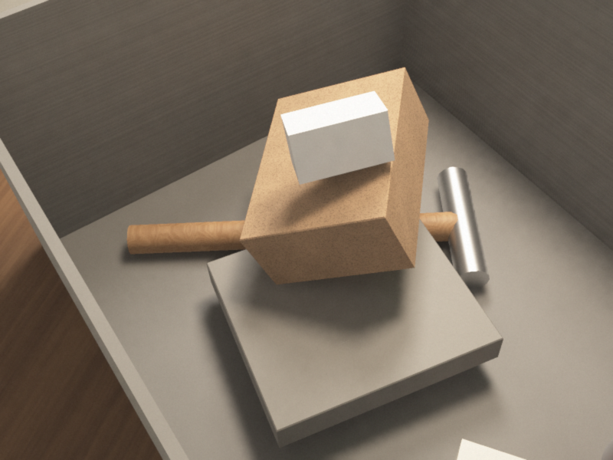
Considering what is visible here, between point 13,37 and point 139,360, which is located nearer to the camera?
point 13,37

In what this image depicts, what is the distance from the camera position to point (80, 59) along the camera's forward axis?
528 mm

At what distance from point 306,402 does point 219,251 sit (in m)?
0.185

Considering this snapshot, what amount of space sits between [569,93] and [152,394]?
394 millimetres

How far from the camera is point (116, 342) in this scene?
0.324 m

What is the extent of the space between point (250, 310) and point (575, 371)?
24.7cm

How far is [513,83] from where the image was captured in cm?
61.6

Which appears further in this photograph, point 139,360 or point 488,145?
point 488,145

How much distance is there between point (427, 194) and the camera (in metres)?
0.653

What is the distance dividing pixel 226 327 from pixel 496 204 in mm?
261

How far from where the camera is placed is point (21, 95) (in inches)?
20.45

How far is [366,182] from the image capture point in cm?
48.7

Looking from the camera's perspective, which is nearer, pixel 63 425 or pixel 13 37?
pixel 13 37

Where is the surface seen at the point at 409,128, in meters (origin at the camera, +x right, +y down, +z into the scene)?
(0.076, -0.075, 0.533)

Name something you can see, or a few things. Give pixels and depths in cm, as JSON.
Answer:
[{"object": "box", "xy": [343, 205], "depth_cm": 48.2}]

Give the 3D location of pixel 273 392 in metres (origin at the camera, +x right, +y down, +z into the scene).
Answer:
(-0.022, 0.109, 0.490)

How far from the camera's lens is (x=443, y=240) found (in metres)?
0.609

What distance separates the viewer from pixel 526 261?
60.6cm
